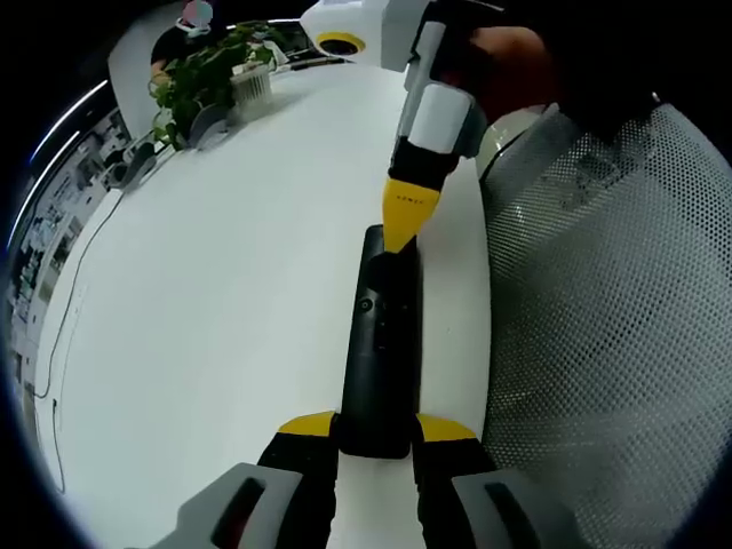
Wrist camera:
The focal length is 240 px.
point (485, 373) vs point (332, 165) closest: Point (485, 373).
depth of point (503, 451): 4 inches.
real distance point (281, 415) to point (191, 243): 8 inches.
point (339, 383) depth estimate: 5 inches.
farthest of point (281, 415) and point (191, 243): Point (191, 243).
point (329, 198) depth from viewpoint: 8 inches.
